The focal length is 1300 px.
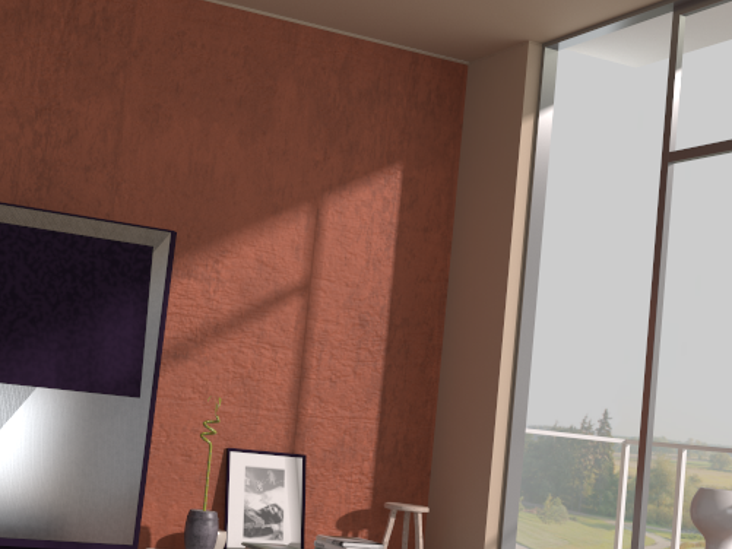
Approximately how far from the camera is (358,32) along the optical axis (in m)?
7.21

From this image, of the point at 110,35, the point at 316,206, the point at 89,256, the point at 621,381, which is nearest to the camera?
the point at 89,256

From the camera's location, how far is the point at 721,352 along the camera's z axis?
23.2 metres

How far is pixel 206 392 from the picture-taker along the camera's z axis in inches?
263

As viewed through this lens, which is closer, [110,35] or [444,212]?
[110,35]

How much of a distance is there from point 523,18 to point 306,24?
118cm

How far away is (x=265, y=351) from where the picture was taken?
22.5ft

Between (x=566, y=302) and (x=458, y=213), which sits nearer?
(x=458, y=213)

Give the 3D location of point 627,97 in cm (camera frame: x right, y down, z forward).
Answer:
(471, -321, 2404)

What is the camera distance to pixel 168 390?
259 inches

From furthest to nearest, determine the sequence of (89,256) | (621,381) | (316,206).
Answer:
1. (621,381)
2. (316,206)
3. (89,256)

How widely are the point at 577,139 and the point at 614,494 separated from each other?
6.42 meters

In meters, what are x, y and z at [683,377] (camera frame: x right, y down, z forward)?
(5.53, 1.81, 23.20)

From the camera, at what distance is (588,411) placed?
2341cm

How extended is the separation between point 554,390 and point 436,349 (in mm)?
16528

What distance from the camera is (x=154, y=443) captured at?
6.53 meters

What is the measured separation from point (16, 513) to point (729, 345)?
1914 cm

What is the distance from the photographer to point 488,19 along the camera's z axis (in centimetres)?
681

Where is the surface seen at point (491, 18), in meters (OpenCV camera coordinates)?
(0.64, -1.32, 6.79)

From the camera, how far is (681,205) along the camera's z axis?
23.6 m

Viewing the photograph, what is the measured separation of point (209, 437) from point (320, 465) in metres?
0.67

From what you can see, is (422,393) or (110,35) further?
(422,393)

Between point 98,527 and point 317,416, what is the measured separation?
1539 mm
